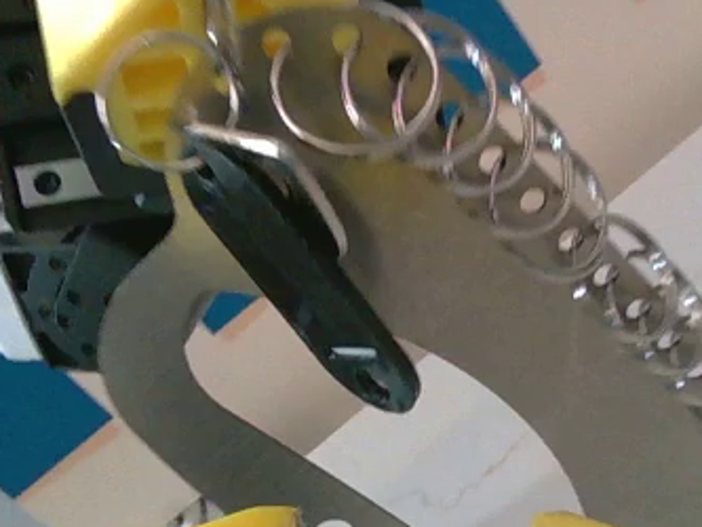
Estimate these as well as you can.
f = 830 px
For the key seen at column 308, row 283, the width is 0.012 m.
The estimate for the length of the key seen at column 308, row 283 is 0.050 m.
